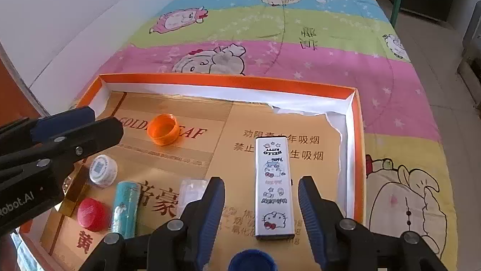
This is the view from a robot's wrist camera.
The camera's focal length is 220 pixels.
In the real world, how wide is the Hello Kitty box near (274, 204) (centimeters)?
around 2.4 centimeters

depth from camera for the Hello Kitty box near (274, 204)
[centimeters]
around 13.7 centimeters

